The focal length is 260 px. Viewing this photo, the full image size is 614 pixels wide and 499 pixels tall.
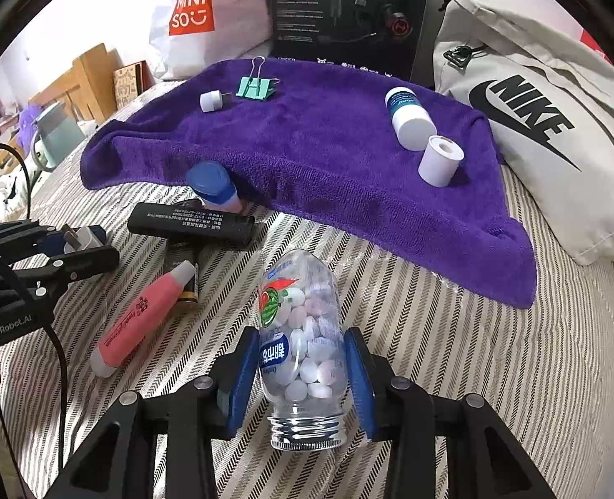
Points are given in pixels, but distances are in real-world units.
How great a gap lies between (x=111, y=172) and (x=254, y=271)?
0.607 ft

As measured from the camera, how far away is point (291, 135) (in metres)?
0.21

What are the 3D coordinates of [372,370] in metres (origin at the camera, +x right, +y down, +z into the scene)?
(0.023, 0.041, 0.078)

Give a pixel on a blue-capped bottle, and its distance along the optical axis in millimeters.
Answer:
(213, 185), 136 millimeters

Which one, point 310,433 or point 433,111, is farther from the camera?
point 433,111

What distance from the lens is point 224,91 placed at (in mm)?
262

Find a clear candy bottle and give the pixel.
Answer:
[303, 348]

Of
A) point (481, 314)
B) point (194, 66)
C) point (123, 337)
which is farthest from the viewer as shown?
point (194, 66)

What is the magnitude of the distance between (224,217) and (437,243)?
12.0 cm

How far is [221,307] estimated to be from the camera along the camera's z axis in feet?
0.43

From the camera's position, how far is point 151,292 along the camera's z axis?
4.37 inches

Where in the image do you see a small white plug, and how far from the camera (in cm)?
(212,101), 22.7 cm

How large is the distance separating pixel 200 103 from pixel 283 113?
4.29 inches

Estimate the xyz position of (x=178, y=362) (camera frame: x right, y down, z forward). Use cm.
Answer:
(-6.7, 5.7, 11.2)

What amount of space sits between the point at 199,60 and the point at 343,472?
19.08 inches

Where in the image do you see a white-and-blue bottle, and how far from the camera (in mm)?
(407,114), 181 mm

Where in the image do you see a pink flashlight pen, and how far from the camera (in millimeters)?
(142, 319), 105 millimeters

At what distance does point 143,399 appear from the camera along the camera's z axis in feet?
0.20

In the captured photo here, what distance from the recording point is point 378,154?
7.64 inches

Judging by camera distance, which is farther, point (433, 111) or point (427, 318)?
point (433, 111)

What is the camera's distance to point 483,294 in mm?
130

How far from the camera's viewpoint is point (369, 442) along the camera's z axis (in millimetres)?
92

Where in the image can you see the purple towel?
[317,160]
